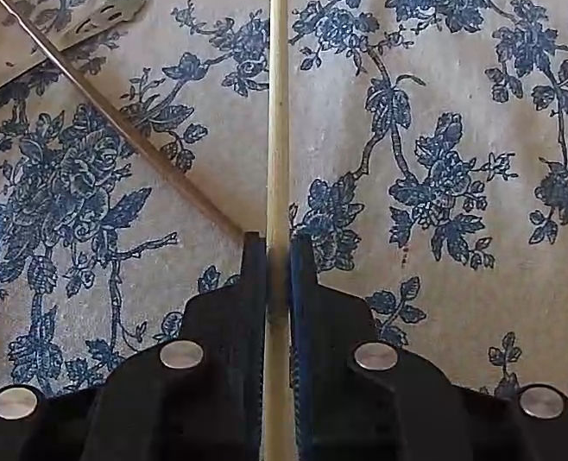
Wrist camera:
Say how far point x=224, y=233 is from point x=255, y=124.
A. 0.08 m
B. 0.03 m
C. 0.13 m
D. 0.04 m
D
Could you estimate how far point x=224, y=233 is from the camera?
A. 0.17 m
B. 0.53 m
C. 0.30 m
A
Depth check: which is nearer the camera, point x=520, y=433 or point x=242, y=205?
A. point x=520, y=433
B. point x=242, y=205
A
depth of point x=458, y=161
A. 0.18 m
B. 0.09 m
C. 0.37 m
A
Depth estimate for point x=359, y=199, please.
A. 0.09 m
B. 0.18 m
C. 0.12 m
B
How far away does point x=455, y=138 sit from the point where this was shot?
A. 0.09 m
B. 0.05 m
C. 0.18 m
C
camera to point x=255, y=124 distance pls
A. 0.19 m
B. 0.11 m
A
